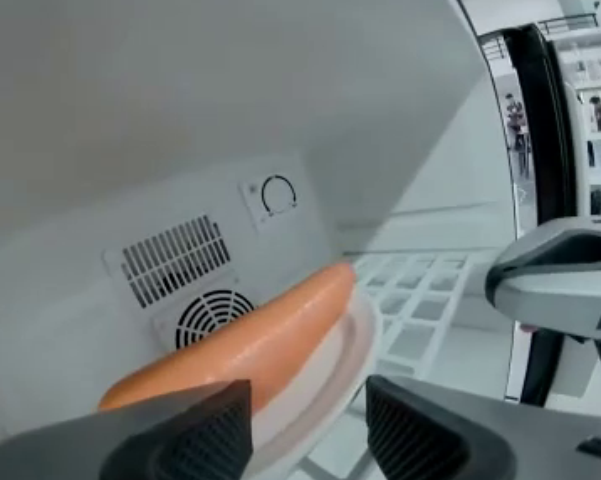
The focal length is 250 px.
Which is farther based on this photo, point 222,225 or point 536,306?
point 222,225

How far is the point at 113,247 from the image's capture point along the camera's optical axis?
0.164 meters

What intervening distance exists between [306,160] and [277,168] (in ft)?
0.145

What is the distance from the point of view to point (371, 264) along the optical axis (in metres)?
0.280

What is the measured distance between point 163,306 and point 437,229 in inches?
9.86

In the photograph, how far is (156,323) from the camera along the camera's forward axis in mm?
180

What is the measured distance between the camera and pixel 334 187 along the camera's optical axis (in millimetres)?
283

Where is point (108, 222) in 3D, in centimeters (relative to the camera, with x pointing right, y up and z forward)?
(-14.1, 1.5, 16.3)

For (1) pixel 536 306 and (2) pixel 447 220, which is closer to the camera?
(1) pixel 536 306

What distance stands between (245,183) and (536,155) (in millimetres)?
254

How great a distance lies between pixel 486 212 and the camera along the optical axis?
0.186 m

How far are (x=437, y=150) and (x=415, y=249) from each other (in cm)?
10.0

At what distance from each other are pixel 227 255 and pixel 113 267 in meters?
0.095

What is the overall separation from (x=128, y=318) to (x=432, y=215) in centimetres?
27.2

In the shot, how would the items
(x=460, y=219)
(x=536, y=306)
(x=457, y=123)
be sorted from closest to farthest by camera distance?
(x=536, y=306), (x=457, y=123), (x=460, y=219)

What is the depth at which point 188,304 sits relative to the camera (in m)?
0.199

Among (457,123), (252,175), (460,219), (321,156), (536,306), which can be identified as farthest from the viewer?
(321,156)

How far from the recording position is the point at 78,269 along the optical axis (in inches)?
5.79

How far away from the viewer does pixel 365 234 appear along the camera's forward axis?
28.2 centimetres

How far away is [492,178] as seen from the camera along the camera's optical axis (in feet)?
0.572

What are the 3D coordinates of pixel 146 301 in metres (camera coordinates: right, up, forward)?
(-0.120, -0.046, 0.177)

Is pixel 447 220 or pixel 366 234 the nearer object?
pixel 447 220

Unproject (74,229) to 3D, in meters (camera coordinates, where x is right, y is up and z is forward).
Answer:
(-0.160, 0.010, 0.147)
